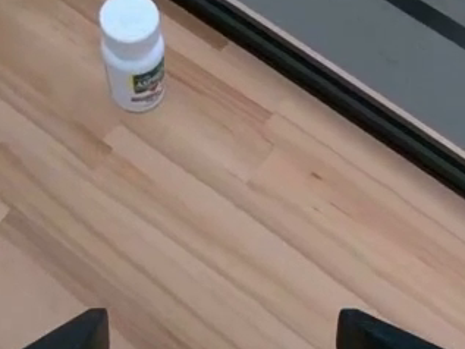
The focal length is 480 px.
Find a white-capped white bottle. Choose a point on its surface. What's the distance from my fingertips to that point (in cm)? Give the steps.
Where the fingertips would meet: pixel (231, 327), depth ≈ 10.9 cm
White-capped white bottle: pixel (134, 43), depth ≈ 34.5 cm
Forward = object depth - fingertip depth = 34.5 - 10.9 = 23.6 cm
Right of the fingertips ≈ -4.8 cm
Down from the fingertips ≈ -16.7 cm
Total distance = sqrt(forward^2 + right^2 + down^2) = sqrt(23.6^2 + (-4.8)^2 + (-16.7)^2) = 29.3 cm
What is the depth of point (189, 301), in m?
0.388
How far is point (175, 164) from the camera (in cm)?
41.9
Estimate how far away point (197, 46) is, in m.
0.450
